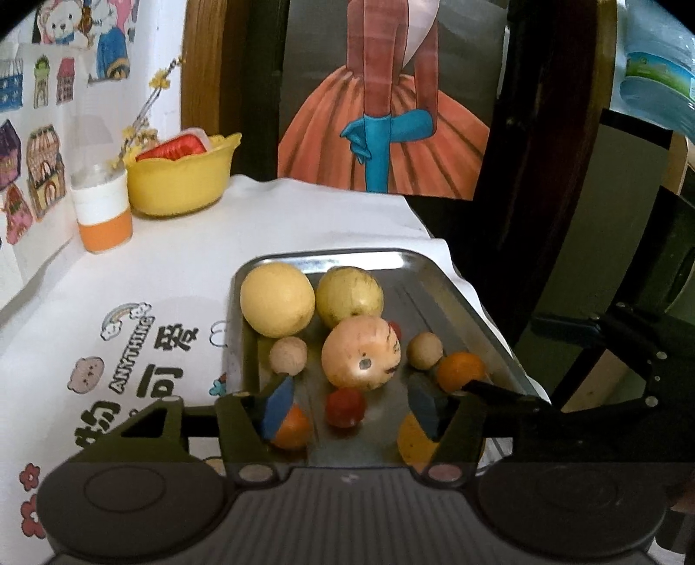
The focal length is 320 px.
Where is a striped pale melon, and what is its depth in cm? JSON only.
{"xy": [362, 352], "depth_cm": 19.0}
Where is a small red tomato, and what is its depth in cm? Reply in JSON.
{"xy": [346, 407], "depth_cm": 17.9}
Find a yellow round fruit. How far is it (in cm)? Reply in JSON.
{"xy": [277, 299], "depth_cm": 21.9}
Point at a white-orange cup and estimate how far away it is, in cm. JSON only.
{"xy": [102, 213], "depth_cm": 29.4}
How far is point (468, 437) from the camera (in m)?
0.075
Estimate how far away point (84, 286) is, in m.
0.264
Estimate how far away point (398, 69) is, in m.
0.652
